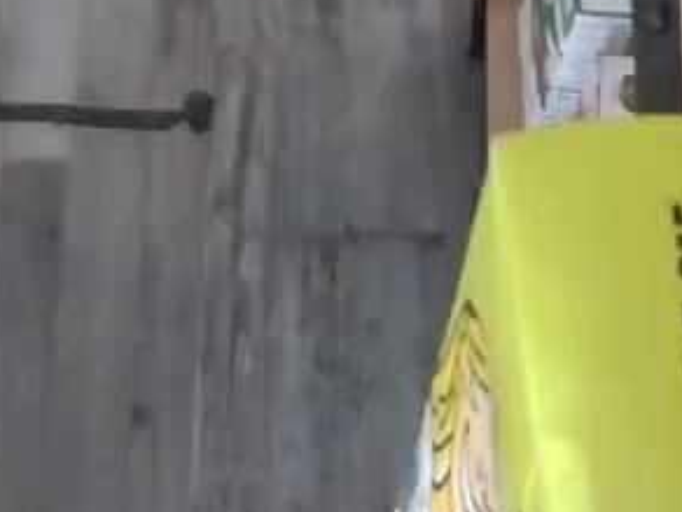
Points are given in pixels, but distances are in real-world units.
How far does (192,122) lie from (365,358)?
0.855 feet

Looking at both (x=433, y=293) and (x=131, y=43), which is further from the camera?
(x=131, y=43)

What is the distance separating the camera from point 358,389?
3.640 ft

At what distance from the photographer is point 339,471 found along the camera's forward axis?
1081 millimetres

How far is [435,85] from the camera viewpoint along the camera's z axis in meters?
1.23

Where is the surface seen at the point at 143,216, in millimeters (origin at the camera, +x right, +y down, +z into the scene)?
(-164, -32, 1177)

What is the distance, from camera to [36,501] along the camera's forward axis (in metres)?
1.07

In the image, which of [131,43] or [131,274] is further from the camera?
[131,43]

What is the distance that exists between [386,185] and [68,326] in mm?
286

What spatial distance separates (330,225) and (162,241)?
13.9 cm

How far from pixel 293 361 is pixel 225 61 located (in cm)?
28.4

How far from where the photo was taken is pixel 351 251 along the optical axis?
3.806 feet

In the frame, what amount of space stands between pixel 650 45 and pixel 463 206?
751 mm

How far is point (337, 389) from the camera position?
1.11 meters

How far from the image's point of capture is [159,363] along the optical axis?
1.12 metres

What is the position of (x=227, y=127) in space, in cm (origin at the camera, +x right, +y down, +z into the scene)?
(-9.6, -10.9, 121.1)

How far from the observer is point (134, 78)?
1.23 m

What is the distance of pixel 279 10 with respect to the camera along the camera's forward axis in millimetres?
1261

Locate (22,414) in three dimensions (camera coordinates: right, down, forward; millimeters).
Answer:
(-250, 125, 1105)

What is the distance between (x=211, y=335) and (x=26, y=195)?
0.20 m
